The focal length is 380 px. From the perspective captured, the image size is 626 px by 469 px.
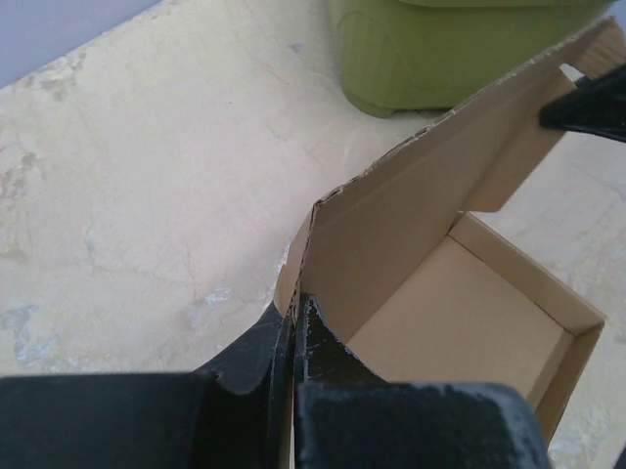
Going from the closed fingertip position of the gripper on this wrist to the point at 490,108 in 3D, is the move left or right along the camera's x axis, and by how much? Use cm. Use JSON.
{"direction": "right", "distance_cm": 8.8}

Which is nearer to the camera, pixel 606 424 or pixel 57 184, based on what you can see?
pixel 606 424

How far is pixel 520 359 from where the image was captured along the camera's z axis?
0.305 m

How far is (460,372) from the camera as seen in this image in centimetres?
29.9

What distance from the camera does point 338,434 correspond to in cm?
3.0

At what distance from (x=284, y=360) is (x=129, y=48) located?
50.9 cm

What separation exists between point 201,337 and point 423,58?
320 mm

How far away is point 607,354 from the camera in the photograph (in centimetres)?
35.3

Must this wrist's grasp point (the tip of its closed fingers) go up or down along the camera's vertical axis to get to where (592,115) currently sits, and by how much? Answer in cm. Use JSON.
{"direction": "up", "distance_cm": 9.3}

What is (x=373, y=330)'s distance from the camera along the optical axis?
30.3 cm

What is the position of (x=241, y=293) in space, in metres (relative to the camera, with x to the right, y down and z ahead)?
(-0.073, 0.052, 0.354)

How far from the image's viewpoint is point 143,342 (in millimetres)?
332

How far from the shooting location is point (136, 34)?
470 mm

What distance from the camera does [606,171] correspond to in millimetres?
434

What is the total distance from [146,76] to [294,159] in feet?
0.686

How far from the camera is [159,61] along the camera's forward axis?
1.494 feet

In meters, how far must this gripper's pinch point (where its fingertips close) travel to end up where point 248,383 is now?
0.083

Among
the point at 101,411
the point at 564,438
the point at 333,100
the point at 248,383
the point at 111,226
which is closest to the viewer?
the point at 101,411

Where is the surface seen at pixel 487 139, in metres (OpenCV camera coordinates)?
(0.091, -0.054, 0.206)

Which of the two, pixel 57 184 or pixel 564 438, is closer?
pixel 564 438

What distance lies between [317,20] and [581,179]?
37.9cm

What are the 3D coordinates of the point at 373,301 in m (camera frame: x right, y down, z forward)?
(0.039, 0.047, 0.279)

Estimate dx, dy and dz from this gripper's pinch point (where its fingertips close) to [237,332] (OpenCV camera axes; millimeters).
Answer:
(-65, 61, 192)

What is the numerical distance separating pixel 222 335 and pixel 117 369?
91 millimetres

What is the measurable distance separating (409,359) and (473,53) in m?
0.276

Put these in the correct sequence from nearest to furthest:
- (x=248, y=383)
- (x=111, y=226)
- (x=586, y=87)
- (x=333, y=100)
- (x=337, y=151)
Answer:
(x=248, y=383) → (x=586, y=87) → (x=111, y=226) → (x=337, y=151) → (x=333, y=100)

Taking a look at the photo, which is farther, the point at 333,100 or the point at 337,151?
the point at 333,100
